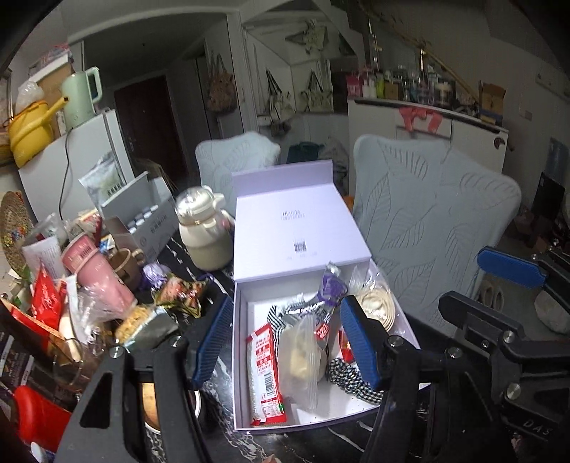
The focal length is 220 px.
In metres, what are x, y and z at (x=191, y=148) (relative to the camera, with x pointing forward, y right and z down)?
(3.101, -1.513, -1.505)

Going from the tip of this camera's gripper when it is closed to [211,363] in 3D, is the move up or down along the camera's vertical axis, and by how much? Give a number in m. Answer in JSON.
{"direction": "down", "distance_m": 0.018}

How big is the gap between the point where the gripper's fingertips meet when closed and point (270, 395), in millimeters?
158

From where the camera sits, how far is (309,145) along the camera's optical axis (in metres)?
1.966

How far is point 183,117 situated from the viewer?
2.797 meters

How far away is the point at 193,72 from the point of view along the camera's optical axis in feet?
7.013

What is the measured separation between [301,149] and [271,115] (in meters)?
0.424

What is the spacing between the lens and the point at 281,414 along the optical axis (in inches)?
7.18

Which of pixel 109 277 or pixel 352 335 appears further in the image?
pixel 109 277

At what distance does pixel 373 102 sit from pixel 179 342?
1.651 meters

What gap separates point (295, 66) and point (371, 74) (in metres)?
0.897

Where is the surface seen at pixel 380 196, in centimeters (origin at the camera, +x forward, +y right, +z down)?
(50.2, 24.0, -11.0)

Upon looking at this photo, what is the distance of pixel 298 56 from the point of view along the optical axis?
5.398 ft

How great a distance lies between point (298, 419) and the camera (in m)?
0.199

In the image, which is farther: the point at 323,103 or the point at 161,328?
the point at 323,103

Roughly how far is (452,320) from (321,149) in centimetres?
206.2

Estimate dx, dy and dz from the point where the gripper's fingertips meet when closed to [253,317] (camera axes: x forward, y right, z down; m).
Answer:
(0.203, -0.050, 0.088)

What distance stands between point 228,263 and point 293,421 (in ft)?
1.076

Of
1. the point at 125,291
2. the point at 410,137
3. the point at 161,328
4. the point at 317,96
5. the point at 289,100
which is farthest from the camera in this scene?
the point at 317,96

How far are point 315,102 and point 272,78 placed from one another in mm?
584

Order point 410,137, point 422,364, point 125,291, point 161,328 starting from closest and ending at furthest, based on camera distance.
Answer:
1. point 422,364
2. point 161,328
3. point 125,291
4. point 410,137

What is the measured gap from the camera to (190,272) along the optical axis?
443mm

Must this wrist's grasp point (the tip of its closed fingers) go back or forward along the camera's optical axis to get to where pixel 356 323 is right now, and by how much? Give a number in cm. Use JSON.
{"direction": "back", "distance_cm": 3.7}

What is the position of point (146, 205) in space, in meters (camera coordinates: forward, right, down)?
(0.543, -0.401, -0.103)

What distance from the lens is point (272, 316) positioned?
0.277 meters

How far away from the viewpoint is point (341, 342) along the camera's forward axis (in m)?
0.265

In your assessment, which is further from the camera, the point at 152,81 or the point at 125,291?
the point at 152,81
